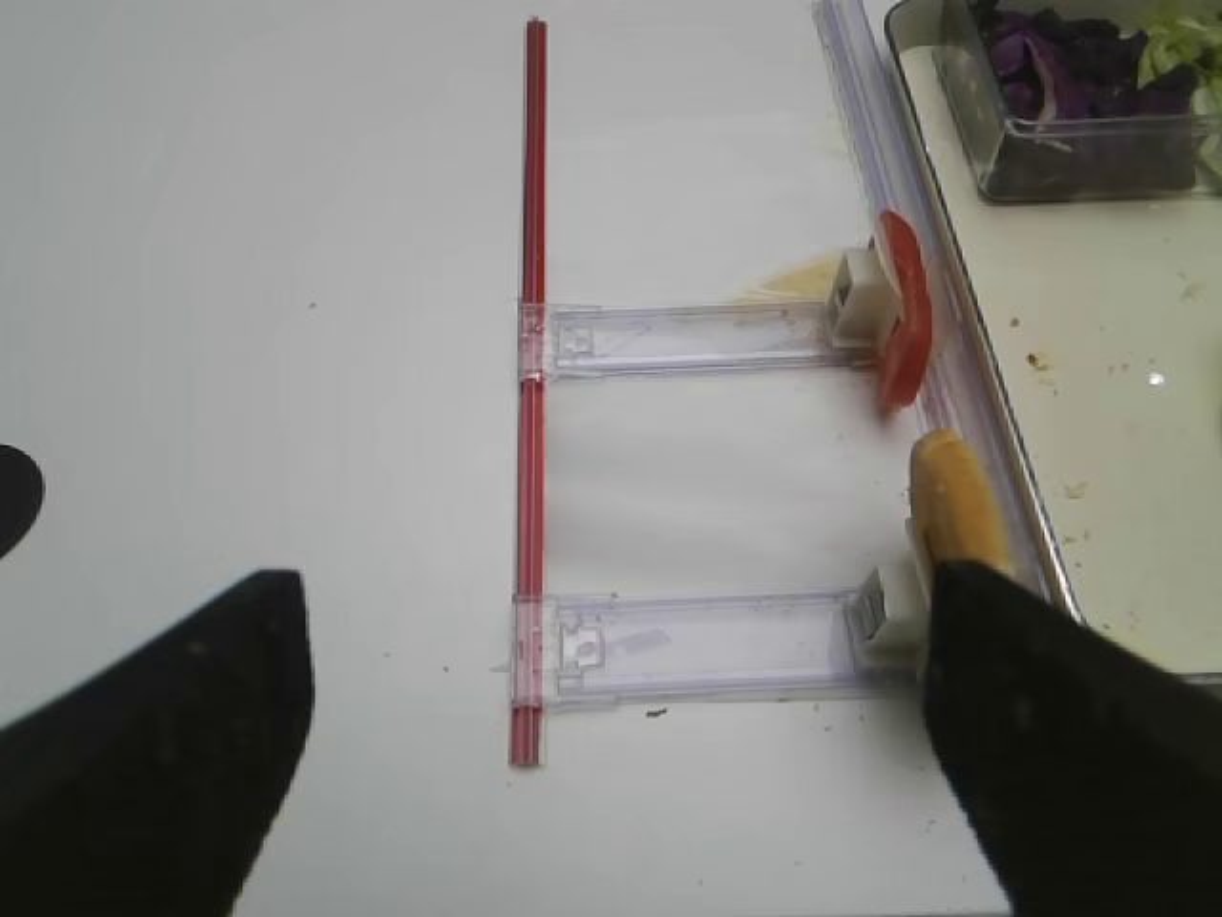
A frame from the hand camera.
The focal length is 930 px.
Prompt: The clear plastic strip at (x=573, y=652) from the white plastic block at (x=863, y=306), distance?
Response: I'd say 17.6 centimetres.

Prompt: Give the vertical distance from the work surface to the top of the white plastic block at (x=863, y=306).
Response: Its top is 4.5 centimetres up.

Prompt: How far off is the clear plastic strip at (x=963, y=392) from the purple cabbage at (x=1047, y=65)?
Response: Estimated: 18.6 centimetres.

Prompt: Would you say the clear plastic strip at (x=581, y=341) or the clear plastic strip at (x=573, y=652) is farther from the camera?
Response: Probably the clear plastic strip at (x=581, y=341).

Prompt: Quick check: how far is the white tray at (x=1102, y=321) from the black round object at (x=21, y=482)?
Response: It's about 45.1 centimetres.

